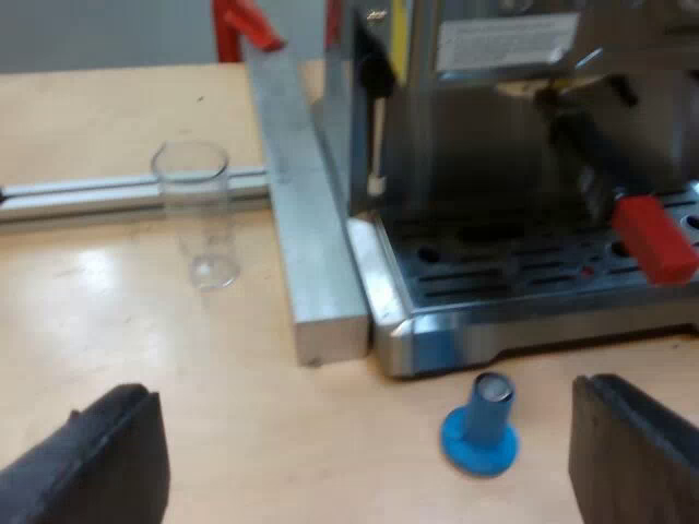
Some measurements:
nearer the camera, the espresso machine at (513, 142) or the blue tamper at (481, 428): blue tamper
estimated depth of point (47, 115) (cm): 71.5
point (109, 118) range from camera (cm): 71.3
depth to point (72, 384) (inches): 18.6
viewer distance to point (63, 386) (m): 0.471
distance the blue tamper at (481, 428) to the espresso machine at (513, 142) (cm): 22.4
